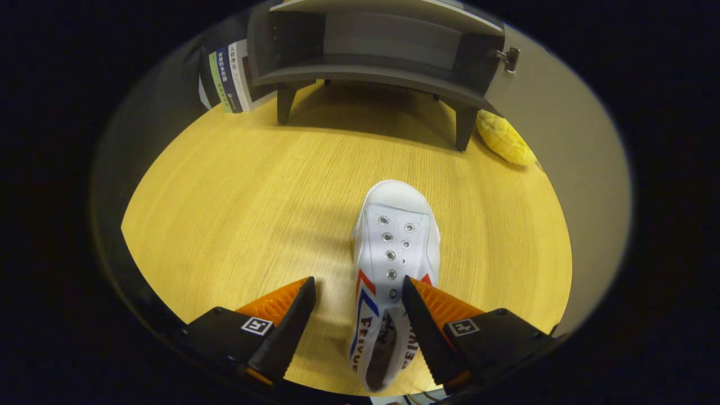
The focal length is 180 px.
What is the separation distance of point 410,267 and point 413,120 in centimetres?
30.6

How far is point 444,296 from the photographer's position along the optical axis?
4.15 inches

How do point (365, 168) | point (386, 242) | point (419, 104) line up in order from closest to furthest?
1. point (386, 242)
2. point (365, 168)
3. point (419, 104)

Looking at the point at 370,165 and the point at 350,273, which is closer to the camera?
the point at 350,273

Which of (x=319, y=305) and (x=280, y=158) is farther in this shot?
(x=280, y=158)

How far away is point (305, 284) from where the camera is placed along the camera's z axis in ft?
0.422

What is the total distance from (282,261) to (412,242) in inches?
5.28

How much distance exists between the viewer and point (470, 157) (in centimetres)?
27.1

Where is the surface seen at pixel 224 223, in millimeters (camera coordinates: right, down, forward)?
(-182, 20, 190)

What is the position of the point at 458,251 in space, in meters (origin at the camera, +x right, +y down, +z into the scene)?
(0.107, 0.055, 0.188)

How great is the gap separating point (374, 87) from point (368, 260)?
487 millimetres

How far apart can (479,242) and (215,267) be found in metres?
0.329

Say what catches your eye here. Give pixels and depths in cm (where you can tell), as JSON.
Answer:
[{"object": "grey shoe cabinet", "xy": [371, 73], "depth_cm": 16.9}, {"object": "metal hinge", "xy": [509, 58]}, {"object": "white canvas shoe", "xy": [394, 247], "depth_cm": 14.8}, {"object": "wooden table", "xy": [242, 207], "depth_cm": 20.3}]

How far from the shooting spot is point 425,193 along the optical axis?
0.224 m

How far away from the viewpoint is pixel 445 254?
18.6 cm

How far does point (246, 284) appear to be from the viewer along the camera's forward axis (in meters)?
0.158

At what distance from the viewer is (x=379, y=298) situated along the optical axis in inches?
5.09

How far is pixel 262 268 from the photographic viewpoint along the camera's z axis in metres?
0.170
